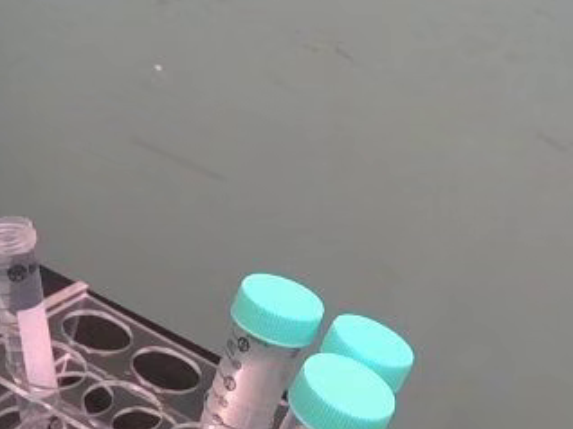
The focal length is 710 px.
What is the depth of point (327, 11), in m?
0.70
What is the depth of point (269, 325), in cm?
25.8
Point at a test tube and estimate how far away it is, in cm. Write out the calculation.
Position in the image: (4, 237)
Endpoints: (6, 357), (50, 347)
Size in the image = √((50 − 6)² + (357 − 347)²) = 45 px
True size ≈ 1.6 cm
Depth = focal length × true size ÷ size in the image = 710 × 1.6 ÷ 45 = 25.2 cm
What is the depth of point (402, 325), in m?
0.79
